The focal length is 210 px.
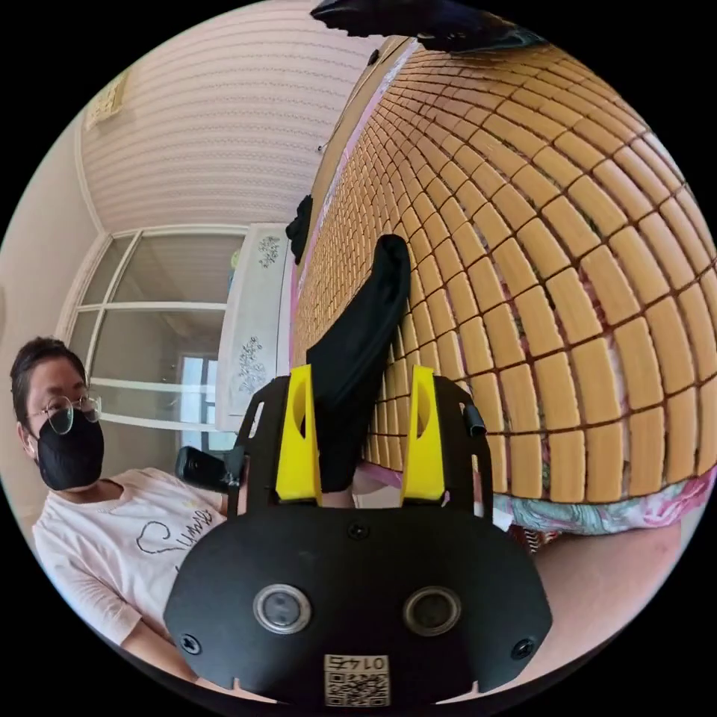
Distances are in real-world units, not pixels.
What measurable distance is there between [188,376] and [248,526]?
71.67 inches

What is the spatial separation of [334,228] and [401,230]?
1.294 feet

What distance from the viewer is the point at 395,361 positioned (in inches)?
8.62

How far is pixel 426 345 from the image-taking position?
174 mm

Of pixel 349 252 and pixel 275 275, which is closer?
pixel 349 252

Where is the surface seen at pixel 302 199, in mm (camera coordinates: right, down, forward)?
(-447, -1309, 1309)

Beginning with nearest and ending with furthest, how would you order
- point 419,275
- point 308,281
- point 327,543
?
point 327,543, point 419,275, point 308,281

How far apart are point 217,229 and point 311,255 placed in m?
1.453

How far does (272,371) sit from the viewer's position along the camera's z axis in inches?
51.68

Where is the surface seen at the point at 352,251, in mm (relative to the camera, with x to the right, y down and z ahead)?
(-12, -224, 373)

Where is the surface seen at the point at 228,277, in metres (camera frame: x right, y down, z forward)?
(-1.153, -0.789, 1.555)

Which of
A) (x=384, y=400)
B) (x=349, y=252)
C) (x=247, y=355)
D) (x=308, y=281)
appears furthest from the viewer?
(x=247, y=355)

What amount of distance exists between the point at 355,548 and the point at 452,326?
0.147 metres

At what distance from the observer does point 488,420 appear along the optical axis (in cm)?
11.4

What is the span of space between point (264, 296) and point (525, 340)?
1581 millimetres

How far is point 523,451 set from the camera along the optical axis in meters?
0.090

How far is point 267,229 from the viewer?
58.67 inches

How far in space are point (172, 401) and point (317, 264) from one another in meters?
1.522

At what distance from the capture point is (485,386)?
11.9 cm

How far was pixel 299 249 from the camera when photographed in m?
1.261

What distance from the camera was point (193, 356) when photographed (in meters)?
1.368

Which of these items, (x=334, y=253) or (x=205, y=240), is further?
(x=205, y=240)

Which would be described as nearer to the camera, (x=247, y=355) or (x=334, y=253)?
(x=334, y=253)
